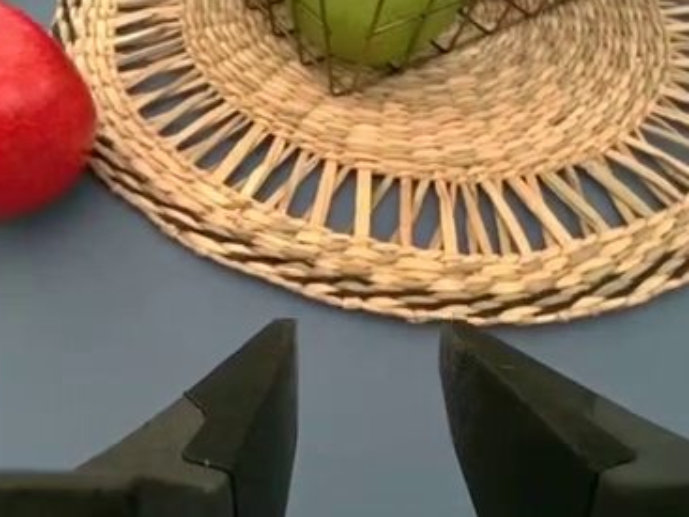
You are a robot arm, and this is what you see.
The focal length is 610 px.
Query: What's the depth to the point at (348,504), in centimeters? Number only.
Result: 18.4
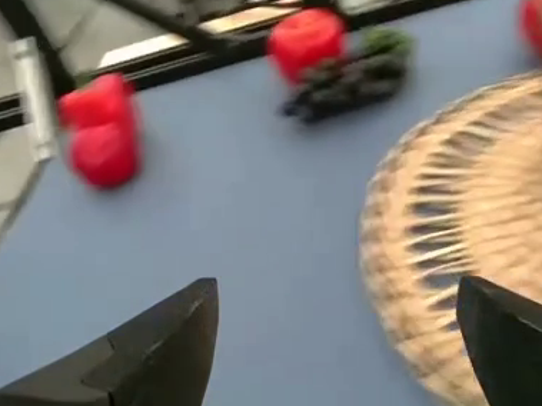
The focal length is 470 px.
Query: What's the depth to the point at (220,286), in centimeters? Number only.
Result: 34.0
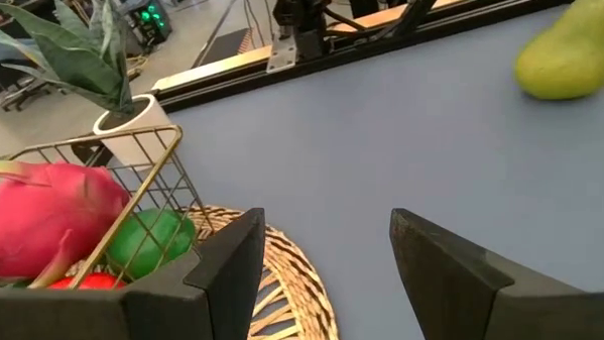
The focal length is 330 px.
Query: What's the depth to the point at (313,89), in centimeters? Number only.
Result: 49.2
